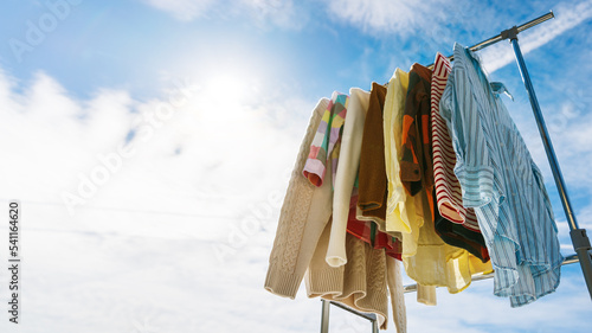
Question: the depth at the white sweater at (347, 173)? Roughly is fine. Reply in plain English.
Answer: Somewhere near 133 centimetres.

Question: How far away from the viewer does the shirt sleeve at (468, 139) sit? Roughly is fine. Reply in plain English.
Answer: That's 107 centimetres.

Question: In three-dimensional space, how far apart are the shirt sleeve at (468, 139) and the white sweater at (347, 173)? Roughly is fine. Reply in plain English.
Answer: Looks like 39 centimetres.

